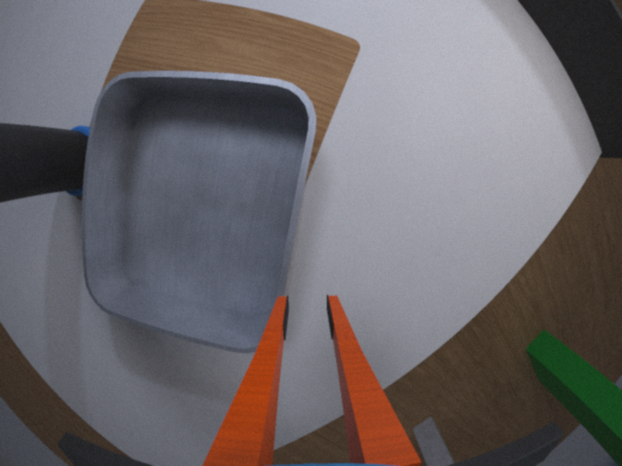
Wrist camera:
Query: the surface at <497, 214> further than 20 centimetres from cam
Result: yep
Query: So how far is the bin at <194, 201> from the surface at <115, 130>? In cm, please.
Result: 12.2 centimetres
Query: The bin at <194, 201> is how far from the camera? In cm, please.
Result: 28.1 centimetres
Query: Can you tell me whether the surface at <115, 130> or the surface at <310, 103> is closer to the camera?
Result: the surface at <310, 103>
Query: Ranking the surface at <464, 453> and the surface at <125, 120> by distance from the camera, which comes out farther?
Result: the surface at <464, 453>
